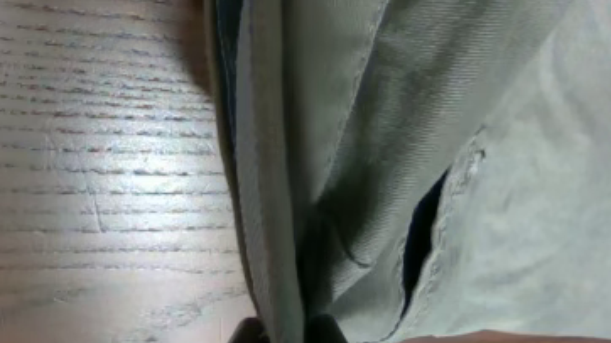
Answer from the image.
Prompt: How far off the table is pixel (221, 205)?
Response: ~0 centimeters.

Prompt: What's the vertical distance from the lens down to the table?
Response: ~13 centimeters.

